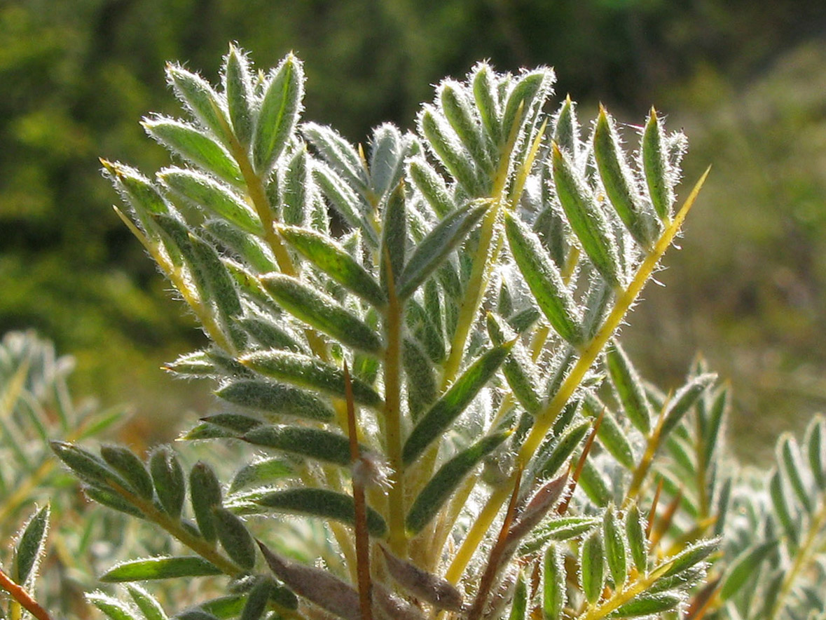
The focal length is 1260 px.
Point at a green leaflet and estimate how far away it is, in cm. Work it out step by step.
Position in the image: (586, 218)
Edges: (553, 147), (618, 285)
Size in the image = sqrt((618 - 553)**2 + (285 - 147)**2) = 153 px
Actual size ~ 1.2 cm
Distance from the camera = focal length * actual size / size in the image = 1260 * 1.2 / 153 = 9.9 cm
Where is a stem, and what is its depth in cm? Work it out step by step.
Position in the image: (572, 383)
Edges: (449, 578), (707, 171)
Size in the image = sqrt((707 - 449)**2 + (578 - 171)**2) = 482 px
Actual size ~ 3.8 cm
Distance from the camera = focal length * actual size / size in the image = 1260 * 3.8 / 482 = 9.9 cm
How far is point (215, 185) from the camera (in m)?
0.100
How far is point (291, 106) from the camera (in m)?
0.098
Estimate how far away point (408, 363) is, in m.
0.095
